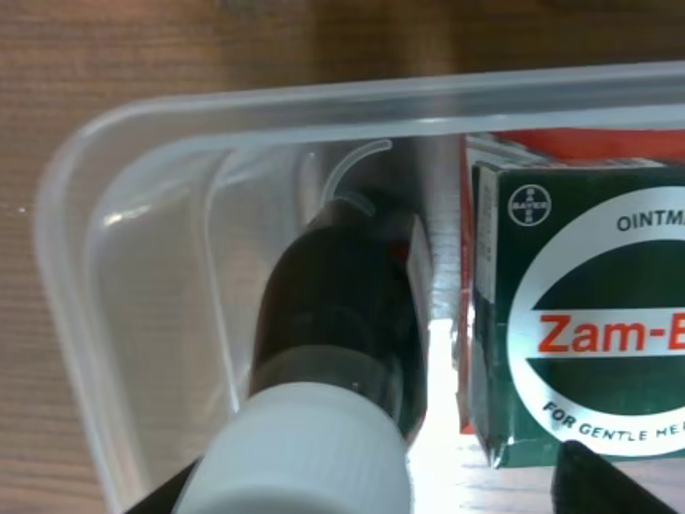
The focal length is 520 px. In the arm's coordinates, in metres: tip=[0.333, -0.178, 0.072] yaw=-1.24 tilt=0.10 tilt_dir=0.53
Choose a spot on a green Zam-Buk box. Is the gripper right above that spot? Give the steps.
Green Zam-Buk box: pixel (646, 263)
Where the gripper would land: (390, 299)
Gap right in the image ~ 0.049 m
Gap up in the image ~ 0.036 m
Image right, in the arm's axes = (cos(yaw), sin(yaw)) = (cos(-1.24), sin(-1.24)) = (0.325, -0.946)
Image up, in the arm's axes = (-sin(yaw), cos(yaw)) = (0.946, 0.325)
Move = gap right * image right + gap up * image up = 0.049 * (0.325, -0.946) + 0.036 * (0.946, 0.325) = (0.050, -0.035) m
Goal = tip + move = (0.333, -0.178) + (0.050, -0.035) = (0.383, -0.213) m
Length of the move = sqrt(0.050**2 + (-0.035)**2) = 0.061 m
Lined up (within 0.02 m)? 0.061 >= 0.02, so no
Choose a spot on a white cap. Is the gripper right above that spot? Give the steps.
White cap: pixel (296, 500)
Where the gripper would land: (390, 299)
Gap right in the image ~ -0.009 m
Gap up in the image ~ 0.022 m (as if seen from straight overhead; perspective puts the point's pixel below the landing spot)
Image right, in the arm's axes = (cos(yaw), sin(yaw)) = (cos(-1.24), sin(-1.24)) = (0.325, -0.946)
Image up, in the arm's axes = (-sin(yaw), cos(yaw)) = (0.946, 0.325)
Move = gap right * image right + gap up * image up = -0.009 * (0.325, -0.946) + 0.022 * (0.946, 0.325) = (0.018, 0.016) m
Goal = tip + move = (0.333, -0.178) + (0.018, 0.016) = (0.351, -0.162) m
Length of the move = sqrt(0.018**2 + 0.016**2) = 0.024 m
Lined up (within 0.02 m)? 0.024 >= 0.02, so no
